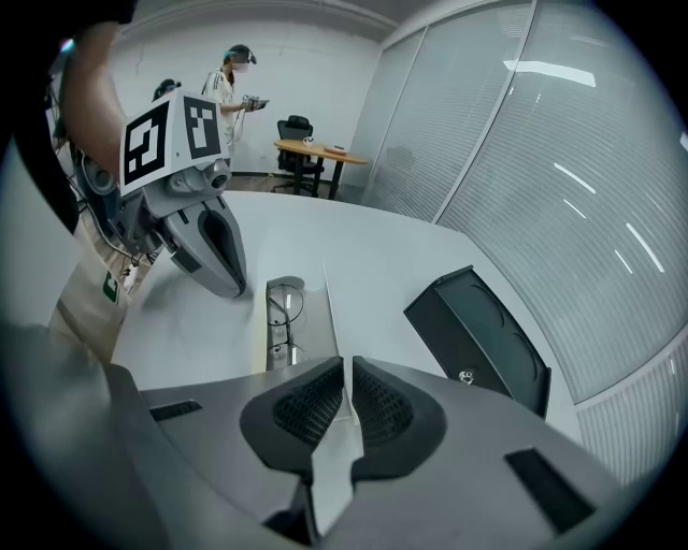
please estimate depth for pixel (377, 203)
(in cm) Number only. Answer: 150.4
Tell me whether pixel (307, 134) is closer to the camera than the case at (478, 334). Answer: No.
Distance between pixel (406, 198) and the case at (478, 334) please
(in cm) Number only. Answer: 120.0
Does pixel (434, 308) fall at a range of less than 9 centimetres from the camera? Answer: No.
